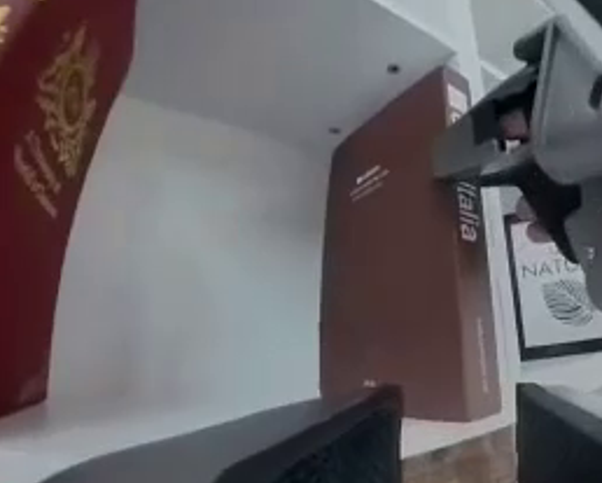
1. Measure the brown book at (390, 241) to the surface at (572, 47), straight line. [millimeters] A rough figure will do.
175 mm
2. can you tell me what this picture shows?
a gripper is reaching toward a thick brown book with 'italia' on its spine on a white shelf, with a dark red item with gold markings at the left and a framed print in the background.
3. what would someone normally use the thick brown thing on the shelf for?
reading
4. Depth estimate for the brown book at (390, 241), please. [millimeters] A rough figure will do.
244 mm
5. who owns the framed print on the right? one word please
unknown
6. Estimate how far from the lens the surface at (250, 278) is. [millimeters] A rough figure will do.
407 mm
